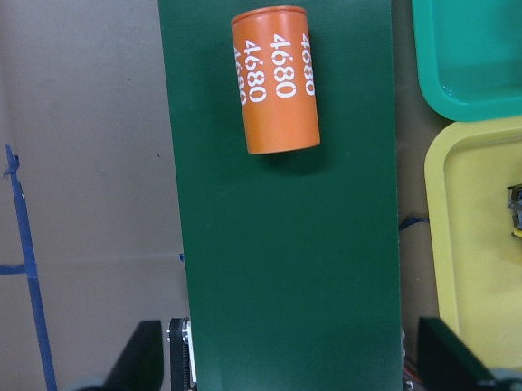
How far does the camera sit from the orange cylinder?
(A) 232 millimetres
(B) 122 millimetres
Answer:
A
what's the side-to-side gap from the fingers to the orange cylinder
Report lengths in mm.
Answer:
Left 3 millimetres
How far should the fingers shift up or down, in the wrist frame, to be in line with the orange cylinder?
(A) down 112 millimetres
(B) up 112 millimetres
Answer:
B
